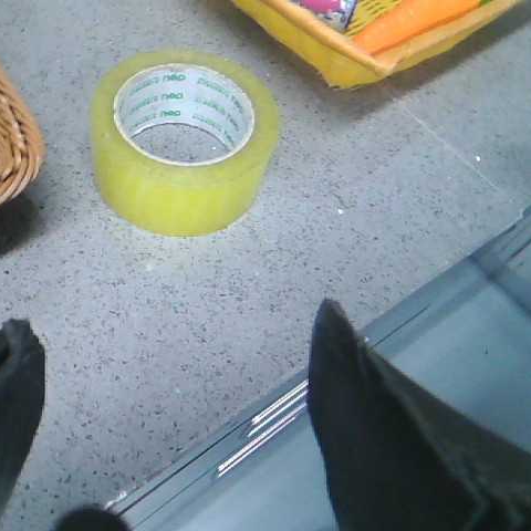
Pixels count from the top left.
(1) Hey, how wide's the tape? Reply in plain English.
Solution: The breadth of the tape is about 0.103 m.
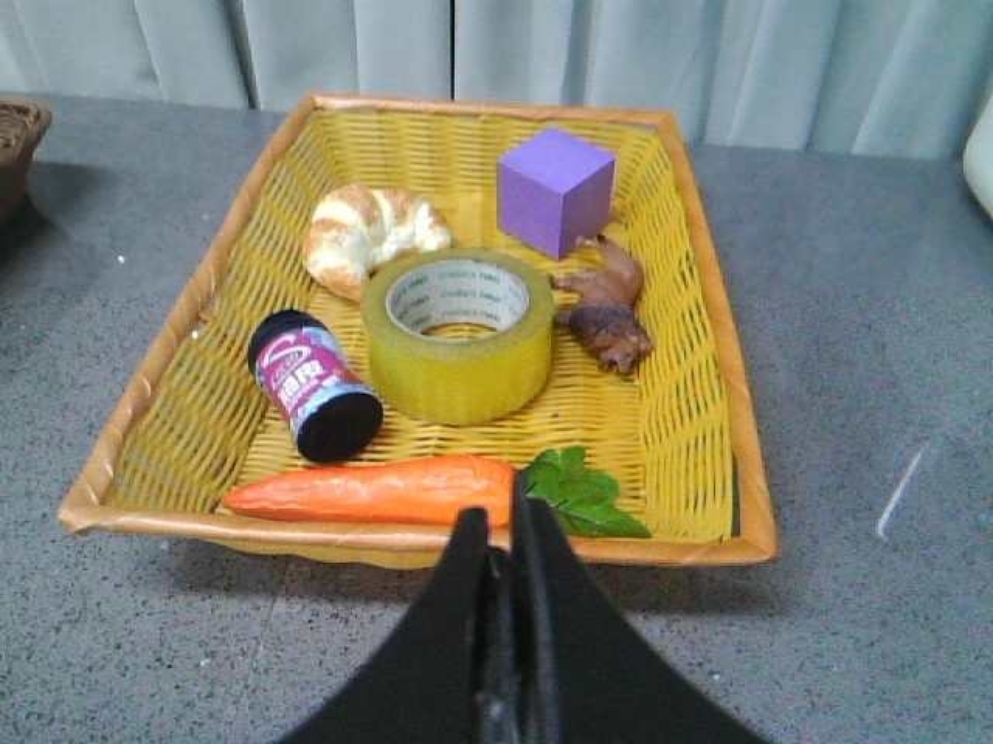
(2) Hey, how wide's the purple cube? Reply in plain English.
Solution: The breadth of the purple cube is about 0.087 m.
